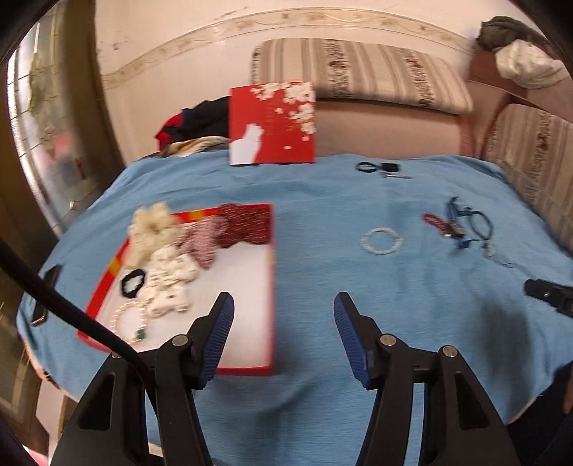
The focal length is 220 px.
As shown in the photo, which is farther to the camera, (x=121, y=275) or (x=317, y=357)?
(x=121, y=275)

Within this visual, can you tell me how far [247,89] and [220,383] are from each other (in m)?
0.659

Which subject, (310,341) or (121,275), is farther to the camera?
(121,275)

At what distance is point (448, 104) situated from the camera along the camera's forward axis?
1.512 ft

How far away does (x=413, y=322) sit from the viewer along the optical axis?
0.696ft

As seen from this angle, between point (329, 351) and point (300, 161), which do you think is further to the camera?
point (300, 161)

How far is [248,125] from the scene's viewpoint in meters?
0.550

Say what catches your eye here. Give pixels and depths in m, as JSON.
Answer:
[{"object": "red box", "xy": [270, 287], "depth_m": 0.268}]

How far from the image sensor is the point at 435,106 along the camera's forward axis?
19.04 inches

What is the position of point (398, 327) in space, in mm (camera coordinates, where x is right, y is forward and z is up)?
(127, 212, -98)

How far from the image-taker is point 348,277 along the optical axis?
0.277 meters

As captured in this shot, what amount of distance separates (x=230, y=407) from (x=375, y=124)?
0.753m

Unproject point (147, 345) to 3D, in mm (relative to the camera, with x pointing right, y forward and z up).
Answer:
(-166, 205, -126)

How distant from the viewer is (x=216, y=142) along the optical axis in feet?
2.220

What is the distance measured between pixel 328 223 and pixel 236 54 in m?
0.885

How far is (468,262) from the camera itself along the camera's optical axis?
0.872 ft

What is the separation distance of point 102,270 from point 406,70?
3.218 ft

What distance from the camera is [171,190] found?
51.1 centimetres
